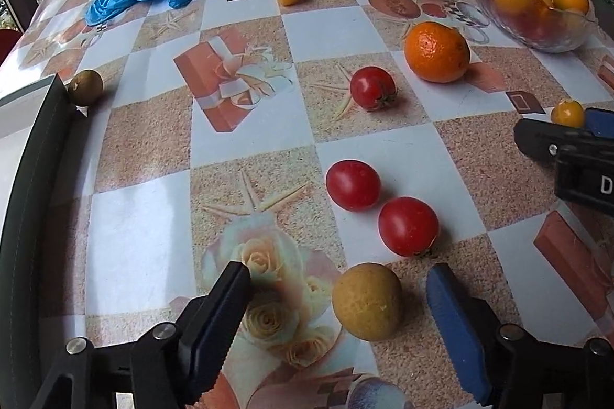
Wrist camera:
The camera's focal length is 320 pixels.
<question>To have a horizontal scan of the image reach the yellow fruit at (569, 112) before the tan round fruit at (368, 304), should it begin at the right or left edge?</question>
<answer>Right</answer>
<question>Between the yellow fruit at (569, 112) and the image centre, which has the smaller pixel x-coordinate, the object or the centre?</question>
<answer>The centre</answer>
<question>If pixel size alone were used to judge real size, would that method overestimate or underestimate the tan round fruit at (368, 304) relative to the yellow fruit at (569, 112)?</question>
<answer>Overestimate</answer>
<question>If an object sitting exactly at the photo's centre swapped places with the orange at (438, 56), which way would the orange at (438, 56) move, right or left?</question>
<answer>Left</answer>
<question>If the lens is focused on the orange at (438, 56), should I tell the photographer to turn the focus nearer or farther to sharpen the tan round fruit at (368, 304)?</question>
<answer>Nearer</answer>
